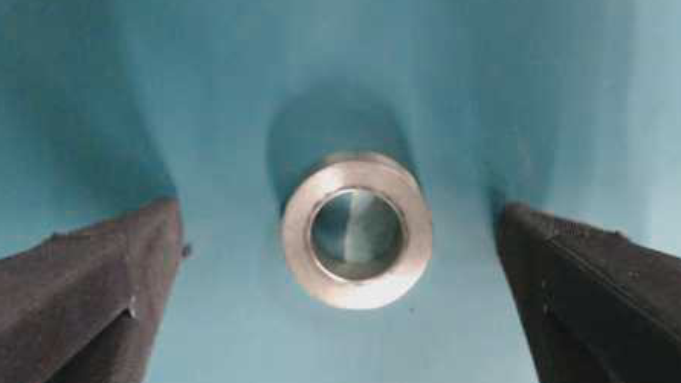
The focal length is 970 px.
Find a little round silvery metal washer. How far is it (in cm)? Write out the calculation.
Location: (368, 179)
Edge pixels: (304, 287), (413, 178)
Size in the image = sqrt((413 - 304)^2 + (287 - 178)^2) = 154 px
True size ≈ 2.5 cm
Depth = focal length * true size / size in the image = 970 * 2.5 / 154 = 15.7 cm
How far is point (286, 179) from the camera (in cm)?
16.2
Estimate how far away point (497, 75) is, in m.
0.159
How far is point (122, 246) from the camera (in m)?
0.142
